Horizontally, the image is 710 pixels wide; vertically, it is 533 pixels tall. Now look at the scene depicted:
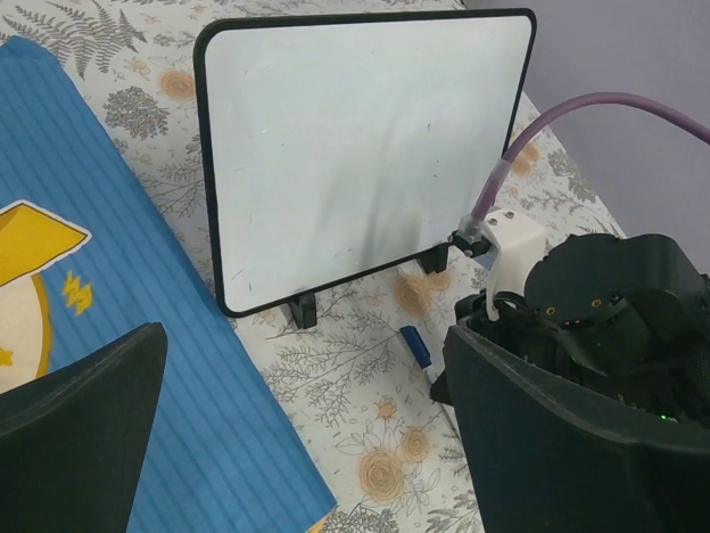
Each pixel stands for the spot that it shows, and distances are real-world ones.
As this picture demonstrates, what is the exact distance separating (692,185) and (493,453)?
712 millimetres

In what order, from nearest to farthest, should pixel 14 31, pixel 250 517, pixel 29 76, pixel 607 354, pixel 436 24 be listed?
pixel 607 354
pixel 250 517
pixel 436 24
pixel 29 76
pixel 14 31

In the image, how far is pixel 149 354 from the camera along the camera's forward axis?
129mm

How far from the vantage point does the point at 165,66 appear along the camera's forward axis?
48.5cm

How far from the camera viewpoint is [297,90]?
315 millimetres

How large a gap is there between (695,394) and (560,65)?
64.2 centimetres

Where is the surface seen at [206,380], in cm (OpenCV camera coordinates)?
(-11.0, 8.5, 35.3)

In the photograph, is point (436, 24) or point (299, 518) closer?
point (299, 518)

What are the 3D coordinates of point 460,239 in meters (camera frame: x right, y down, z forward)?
(0.073, -0.019, 0.353)

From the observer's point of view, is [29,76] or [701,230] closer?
[29,76]

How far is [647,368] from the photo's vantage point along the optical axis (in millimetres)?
258

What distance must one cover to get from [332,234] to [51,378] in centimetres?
30.8

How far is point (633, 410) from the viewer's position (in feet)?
0.290

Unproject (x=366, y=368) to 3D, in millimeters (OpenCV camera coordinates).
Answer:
(9, 90, 431)

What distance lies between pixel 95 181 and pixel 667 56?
69.8 centimetres

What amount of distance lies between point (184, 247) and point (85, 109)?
0.495 feet

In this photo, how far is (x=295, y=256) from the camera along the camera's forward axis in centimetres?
38.3

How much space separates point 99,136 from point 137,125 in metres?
0.044

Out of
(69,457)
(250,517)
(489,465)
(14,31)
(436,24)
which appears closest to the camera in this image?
(69,457)

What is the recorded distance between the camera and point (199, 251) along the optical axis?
41.0 cm

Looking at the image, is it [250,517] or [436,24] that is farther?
[436,24]

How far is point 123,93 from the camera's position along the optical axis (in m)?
0.449

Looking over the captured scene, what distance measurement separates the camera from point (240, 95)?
0.962 ft
